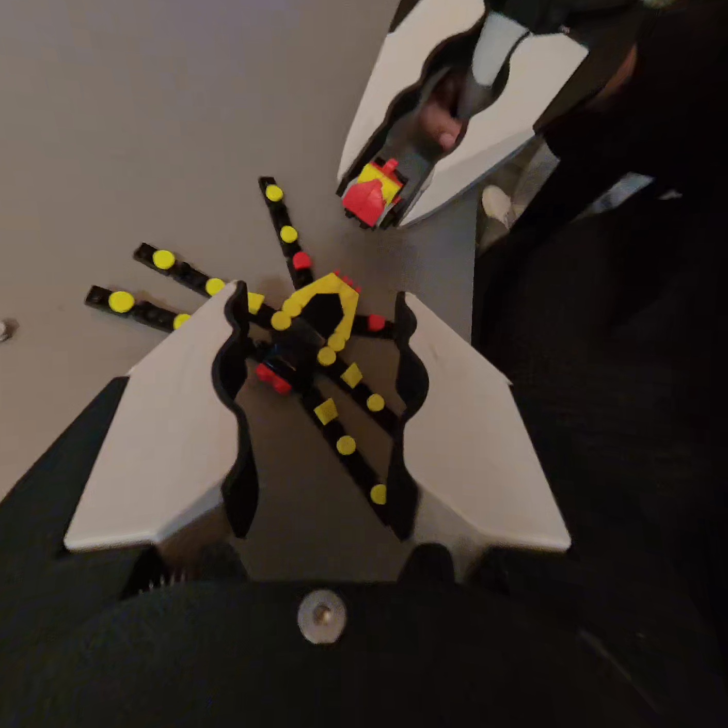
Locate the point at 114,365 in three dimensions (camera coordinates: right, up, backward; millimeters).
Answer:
(-97, 0, -152)

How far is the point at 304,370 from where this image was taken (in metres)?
0.176

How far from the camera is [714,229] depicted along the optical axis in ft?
0.682

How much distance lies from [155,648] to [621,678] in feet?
0.175

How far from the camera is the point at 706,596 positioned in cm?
15.7

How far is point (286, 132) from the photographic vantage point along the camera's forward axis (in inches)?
9.08

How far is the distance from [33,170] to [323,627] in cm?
20.5

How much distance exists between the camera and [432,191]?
6.59 inches

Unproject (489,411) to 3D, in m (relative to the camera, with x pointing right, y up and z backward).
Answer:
(0.025, -0.009, -0.088)

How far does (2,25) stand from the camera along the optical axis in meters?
0.171

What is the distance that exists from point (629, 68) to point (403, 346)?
277 mm

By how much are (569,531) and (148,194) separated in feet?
0.660

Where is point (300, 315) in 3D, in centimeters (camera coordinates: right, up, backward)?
(-2.9, 2.2, -17.9)

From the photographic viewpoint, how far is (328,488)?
0.177 m

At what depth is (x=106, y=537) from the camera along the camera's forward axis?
0.061 m

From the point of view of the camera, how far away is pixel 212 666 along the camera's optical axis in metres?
0.047
